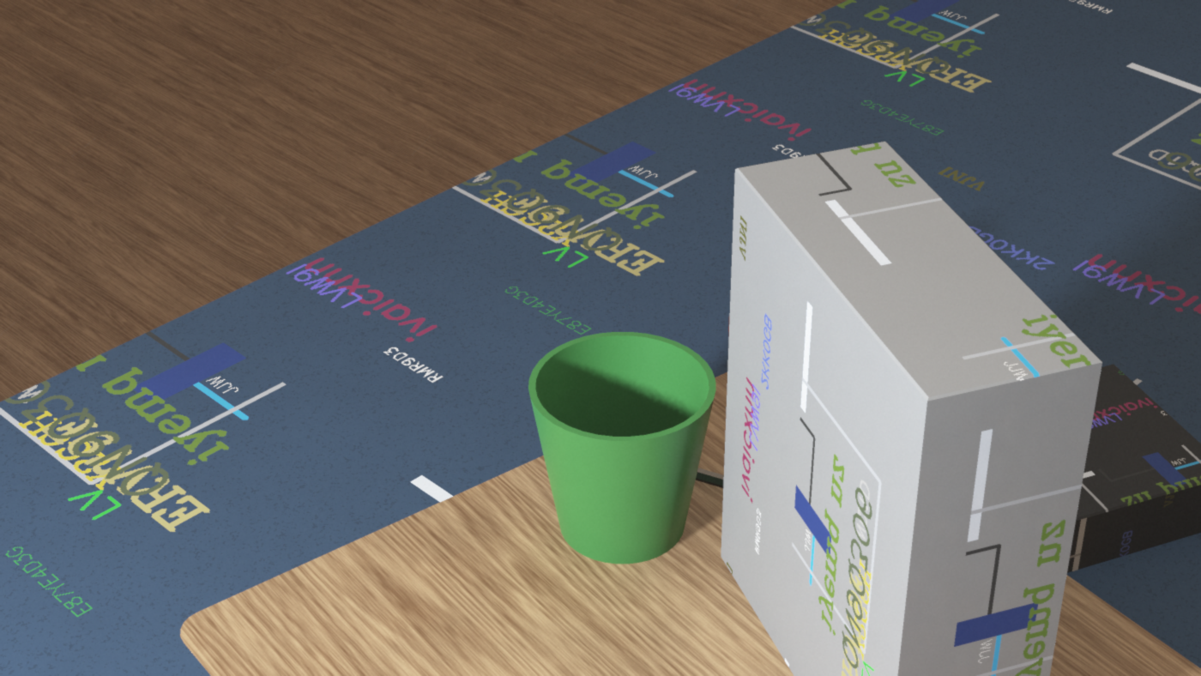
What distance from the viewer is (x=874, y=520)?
68.3 cm

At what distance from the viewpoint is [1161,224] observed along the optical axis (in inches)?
42.76

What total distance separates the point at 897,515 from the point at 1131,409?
10.67 inches

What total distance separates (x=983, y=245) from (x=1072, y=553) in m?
0.200

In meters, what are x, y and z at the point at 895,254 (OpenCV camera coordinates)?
(0.104, -0.030, 0.694)

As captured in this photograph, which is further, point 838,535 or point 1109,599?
point 1109,599

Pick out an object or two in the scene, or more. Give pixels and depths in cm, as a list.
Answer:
- box (895, 428): 65.1 cm

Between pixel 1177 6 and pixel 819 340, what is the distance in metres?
0.729

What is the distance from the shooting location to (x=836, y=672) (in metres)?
0.747

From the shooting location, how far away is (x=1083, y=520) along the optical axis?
830 millimetres

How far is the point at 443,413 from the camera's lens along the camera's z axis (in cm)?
94.5

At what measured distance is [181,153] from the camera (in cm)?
256.0

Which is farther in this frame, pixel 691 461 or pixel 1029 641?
pixel 691 461

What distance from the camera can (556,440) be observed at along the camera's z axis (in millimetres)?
816

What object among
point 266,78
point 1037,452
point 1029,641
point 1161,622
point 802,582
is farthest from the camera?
point 266,78

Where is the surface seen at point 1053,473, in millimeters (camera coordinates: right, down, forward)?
(152, 46, 661)

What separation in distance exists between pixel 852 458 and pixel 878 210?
0.094m

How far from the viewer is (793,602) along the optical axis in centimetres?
77.8
